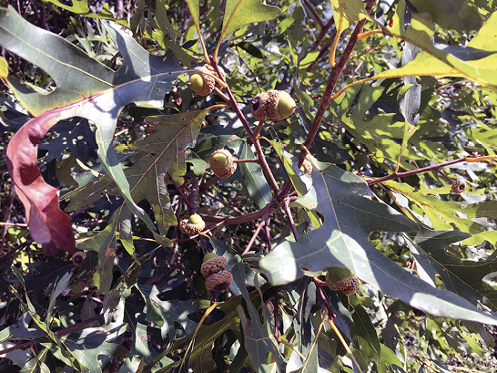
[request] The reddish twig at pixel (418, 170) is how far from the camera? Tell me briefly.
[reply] It's 10.8 inches away.
